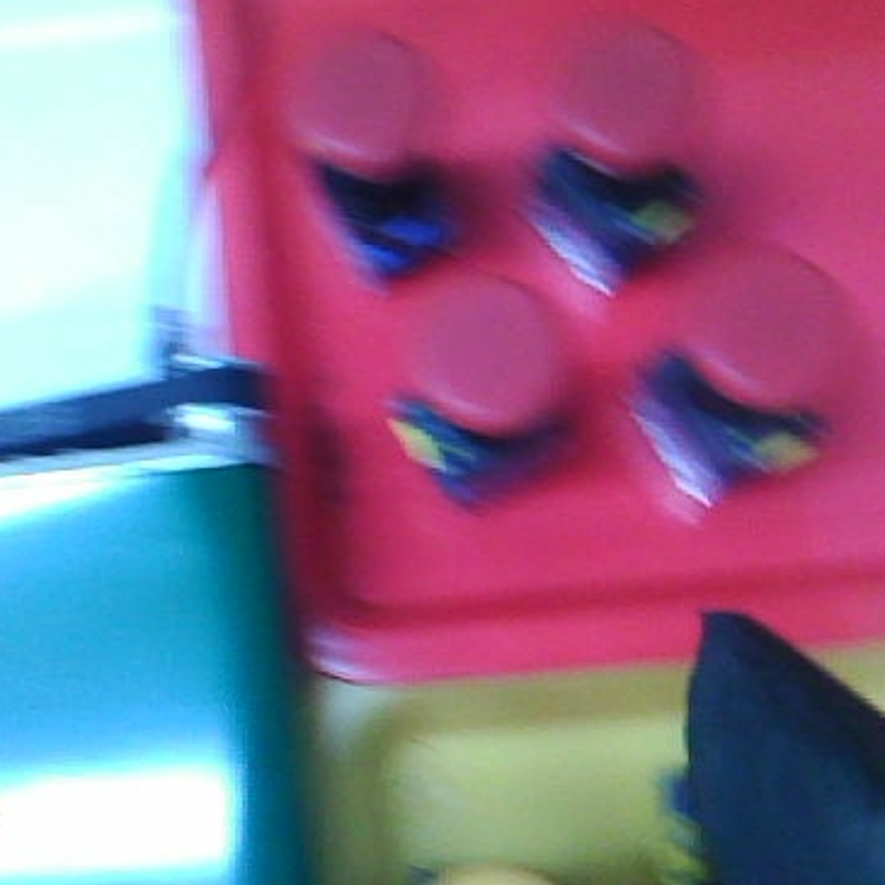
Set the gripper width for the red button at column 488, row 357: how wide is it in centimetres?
around 3.6 cm
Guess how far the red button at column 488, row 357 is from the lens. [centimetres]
around 27.3 cm
